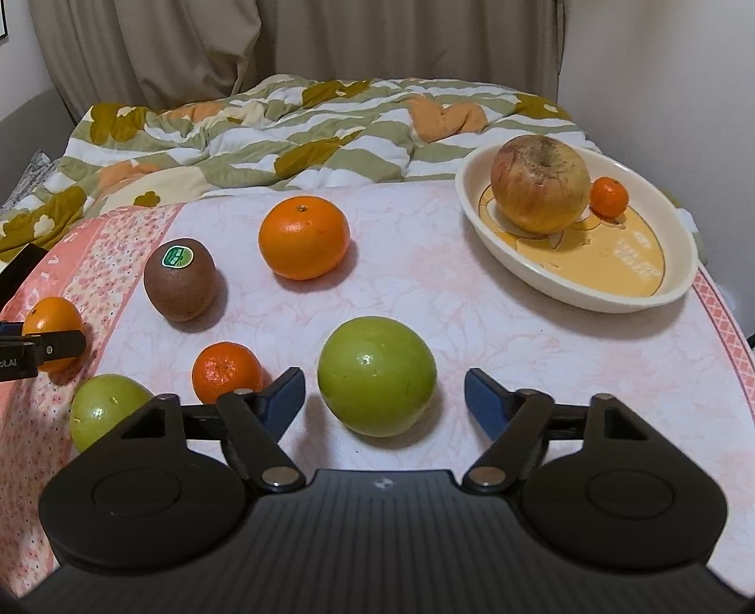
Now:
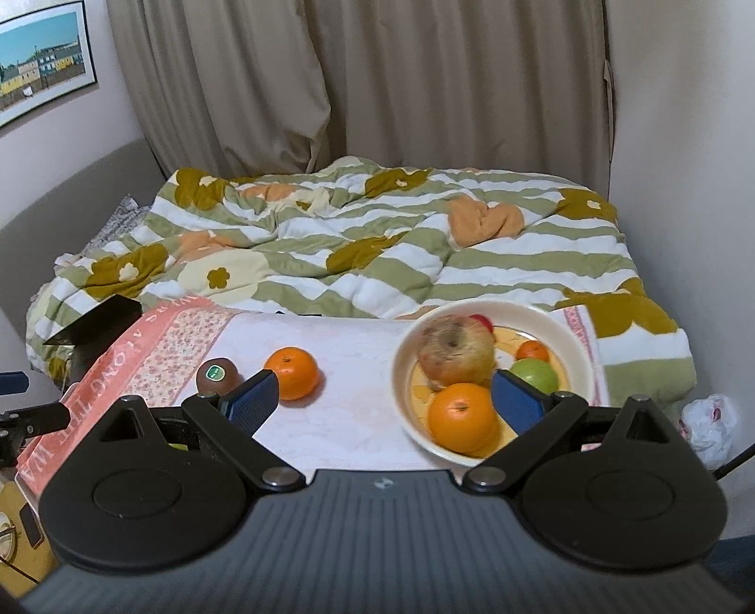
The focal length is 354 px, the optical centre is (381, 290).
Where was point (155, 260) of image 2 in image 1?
[72, 206]
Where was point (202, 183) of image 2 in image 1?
[119, 114]
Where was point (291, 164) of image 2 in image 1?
[214, 89]
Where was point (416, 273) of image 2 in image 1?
[386, 163]
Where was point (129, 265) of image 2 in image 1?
[43, 217]
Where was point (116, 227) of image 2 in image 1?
[28, 185]
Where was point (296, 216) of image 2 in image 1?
[231, 128]
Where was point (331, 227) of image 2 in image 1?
[272, 134]
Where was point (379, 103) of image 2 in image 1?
[312, 17]
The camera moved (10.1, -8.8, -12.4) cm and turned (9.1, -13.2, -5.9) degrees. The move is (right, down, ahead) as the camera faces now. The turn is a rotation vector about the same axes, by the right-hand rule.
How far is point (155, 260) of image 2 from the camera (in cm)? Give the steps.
Same point in image 1: (72, 206)
Lens distortion: too large to triangulate
Depth ≈ 99.9 cm
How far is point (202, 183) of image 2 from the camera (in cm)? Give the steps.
Same point in image 1: (119, 114)
Lens distortion: too large to triangulate
Depth ≈ 115.7 cm
